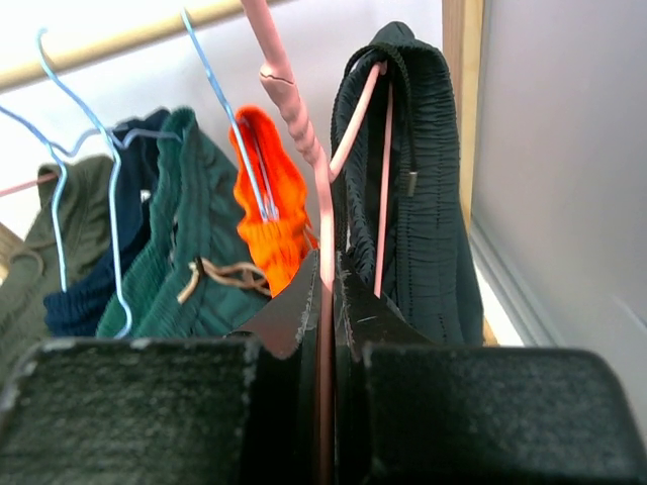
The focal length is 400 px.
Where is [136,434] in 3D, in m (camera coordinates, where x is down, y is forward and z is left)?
(0.017, 0.032, 0.015)

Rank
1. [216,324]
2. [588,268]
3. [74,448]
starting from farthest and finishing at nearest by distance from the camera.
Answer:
[588,268]
[216,324]
[74,448]

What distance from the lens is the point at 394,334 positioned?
77 millimetres

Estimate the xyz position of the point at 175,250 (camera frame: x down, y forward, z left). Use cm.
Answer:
(1.4, 35.8, 13.4)

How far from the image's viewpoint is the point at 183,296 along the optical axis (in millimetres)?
329

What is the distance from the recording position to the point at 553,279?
0.602 m

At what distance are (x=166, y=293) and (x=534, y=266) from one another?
0.574 m

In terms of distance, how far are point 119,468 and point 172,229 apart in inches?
14.46

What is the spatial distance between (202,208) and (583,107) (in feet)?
1.427

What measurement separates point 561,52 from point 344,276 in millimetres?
484

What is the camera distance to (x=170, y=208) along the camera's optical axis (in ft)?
1.270

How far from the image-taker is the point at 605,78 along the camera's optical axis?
40.4 centimetres

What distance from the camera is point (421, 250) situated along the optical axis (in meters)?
0.197

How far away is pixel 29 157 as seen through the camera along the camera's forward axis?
59.6 cm

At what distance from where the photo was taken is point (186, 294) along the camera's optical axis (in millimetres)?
332

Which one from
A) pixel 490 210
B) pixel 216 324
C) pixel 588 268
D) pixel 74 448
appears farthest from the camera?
pixel 490 210

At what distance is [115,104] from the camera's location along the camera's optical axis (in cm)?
57.5

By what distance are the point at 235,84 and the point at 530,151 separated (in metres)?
0.442

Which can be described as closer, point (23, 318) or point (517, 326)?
point (23, 318)

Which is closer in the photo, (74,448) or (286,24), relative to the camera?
(74,448)

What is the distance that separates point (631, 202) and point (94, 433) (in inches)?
20.59

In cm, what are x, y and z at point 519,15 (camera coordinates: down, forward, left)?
(-27.6, 50.0, -24.8)

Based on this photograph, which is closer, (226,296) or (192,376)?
(192,376)
